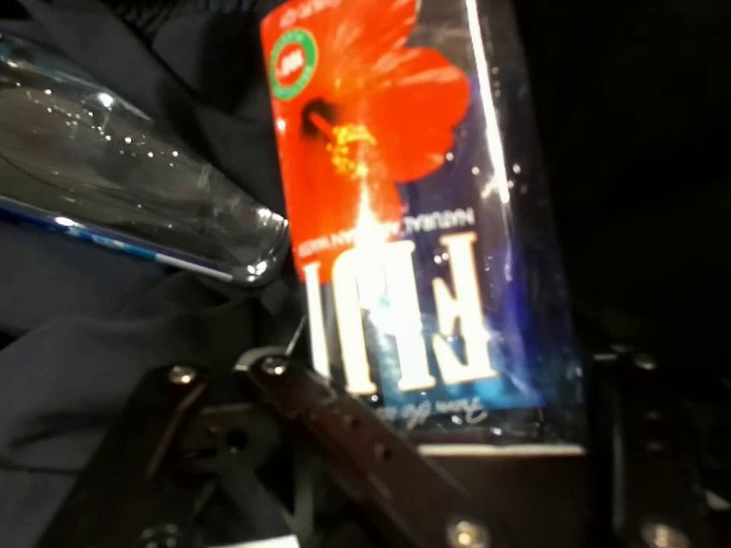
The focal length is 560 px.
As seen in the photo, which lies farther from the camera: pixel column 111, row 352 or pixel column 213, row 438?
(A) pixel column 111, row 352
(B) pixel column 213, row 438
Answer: A
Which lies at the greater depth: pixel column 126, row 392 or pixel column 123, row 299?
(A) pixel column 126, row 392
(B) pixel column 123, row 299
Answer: B
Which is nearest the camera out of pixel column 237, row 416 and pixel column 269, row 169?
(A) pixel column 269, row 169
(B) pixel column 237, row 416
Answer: B
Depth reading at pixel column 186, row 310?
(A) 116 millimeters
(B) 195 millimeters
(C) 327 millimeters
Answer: B
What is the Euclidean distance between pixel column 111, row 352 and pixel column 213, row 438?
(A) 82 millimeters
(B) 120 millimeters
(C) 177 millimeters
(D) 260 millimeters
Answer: A
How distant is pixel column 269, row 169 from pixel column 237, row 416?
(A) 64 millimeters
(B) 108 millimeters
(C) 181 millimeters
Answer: B
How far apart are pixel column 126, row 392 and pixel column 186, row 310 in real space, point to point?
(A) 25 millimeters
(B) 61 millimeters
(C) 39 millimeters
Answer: C
